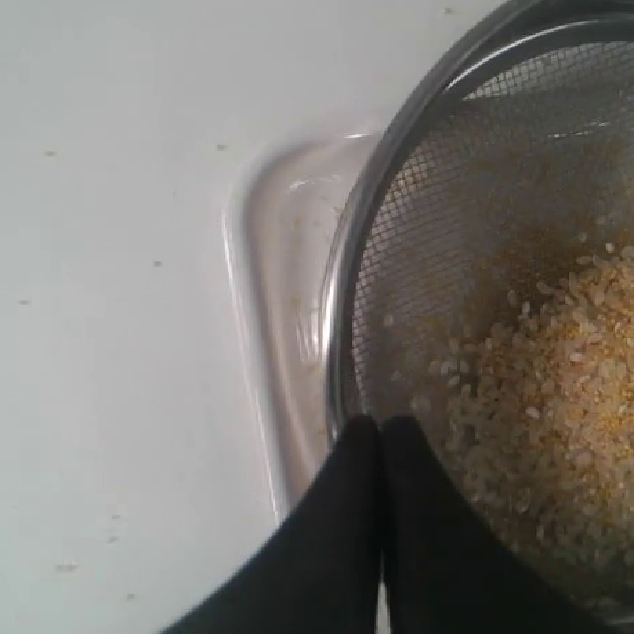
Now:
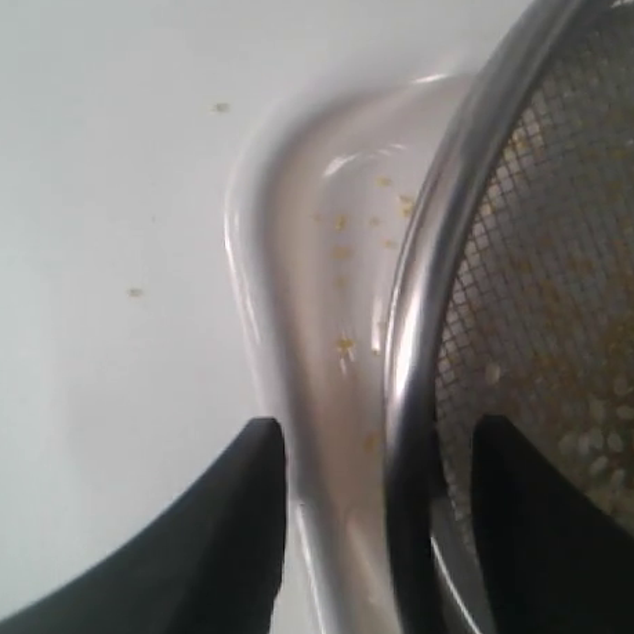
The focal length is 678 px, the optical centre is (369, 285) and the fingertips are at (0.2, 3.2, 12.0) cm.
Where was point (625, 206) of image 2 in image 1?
[475, 222]
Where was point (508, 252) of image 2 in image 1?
[401, 243]
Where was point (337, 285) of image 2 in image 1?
[292, 265]
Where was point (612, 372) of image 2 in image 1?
[463, 322]
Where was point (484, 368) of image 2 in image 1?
[383, 315]
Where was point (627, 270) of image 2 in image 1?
[477, 261]
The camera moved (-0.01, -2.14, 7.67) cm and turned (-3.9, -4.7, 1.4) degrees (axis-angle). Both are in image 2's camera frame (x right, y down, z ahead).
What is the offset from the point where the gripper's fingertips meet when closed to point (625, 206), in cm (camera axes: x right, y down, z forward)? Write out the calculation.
In image 1: (475, 222)
Lens distortion: small
With the camera's turn undone = (475, 222) rotated by (3.9, 4.7, -1.4) degrees = (532, 170)
Disparity in x = 532 - 625 = -93 px
Pixels from centre = 532 - 369 = 163 px
Depth = (focal length * move right - pixels from centre * move ahead) / disparity = (678 * (-0.01) - 163 * 7.67) / (-93) = (-6.78 - 1250.21) / (-93) = -1256.99 / (-93) = 13.5 cm
Right of the camera = (x - centre x) * depth / focal length = (625 - 369) * 13.5 / 678 = 5.1 cm
Down from the camera = (y - centre y) * depth / focal length = (206 - 285) * 13.5 / 678 = -1.6 cm
From the fingertips = (right, down, depth) - fingertips = (5.1, -1.6, 13.5) - (0.2, 3.2, 12.0) = (4.9, -4.8, 1.5) cm
Between the fingers? no
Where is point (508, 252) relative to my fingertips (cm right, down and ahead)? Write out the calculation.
In image 1: (401, 243)
Lens distortion: small
With the camera's turn undone = (401, 243) rotated by (3.9, 4.7, -1.4) degrees = (456, 194)
Disparity in y = 194 - 252 = -58 px
Pixels from centre = 194 - 285 = -91 px
Depth = (focal length * move down - pixels from centre * move ahead) / disparity = (678 * (-2.14) - (-91) * 7.67) / (-58) = (-1450.92 - (-697.97)) / (-58) = -752.95 / (-58) = 13.0 cm
Right of the camera = (x - centre x) * depth / focal length = (508 - 369) * 13.0 / 678 = 2.7 cm
Down from the camera = (y - centre y) * depth / focal length = (252 - 285) * 13.0 / 678 = -0.6 cm
From the fingertips = (right, down, depth) - fingertips = (2.7, -0.6, 13.0) - (0.2, 3.2, 12.0) = (2.5, -3.8, 1.0) cm
Between the fingers? no
